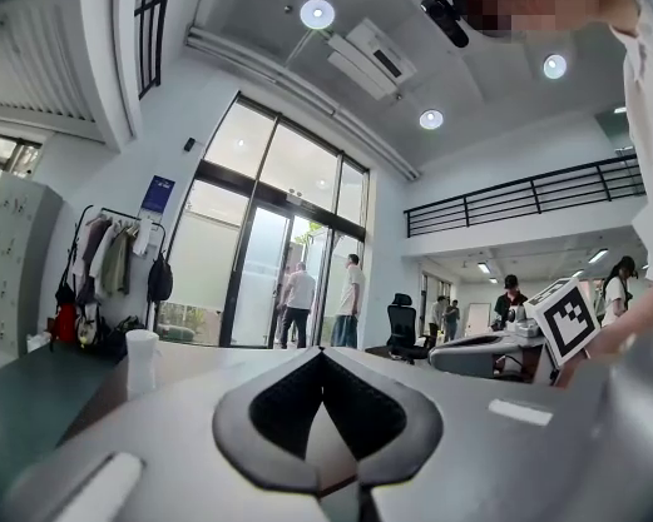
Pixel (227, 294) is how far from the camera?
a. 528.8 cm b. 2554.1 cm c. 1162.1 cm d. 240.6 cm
d
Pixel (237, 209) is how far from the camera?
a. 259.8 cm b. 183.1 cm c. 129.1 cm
a
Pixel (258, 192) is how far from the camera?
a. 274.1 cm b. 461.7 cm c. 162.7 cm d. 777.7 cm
a
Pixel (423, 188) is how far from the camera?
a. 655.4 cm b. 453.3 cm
b
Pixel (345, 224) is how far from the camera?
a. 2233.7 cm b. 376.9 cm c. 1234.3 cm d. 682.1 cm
b
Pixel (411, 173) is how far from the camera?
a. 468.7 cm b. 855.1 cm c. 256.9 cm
a
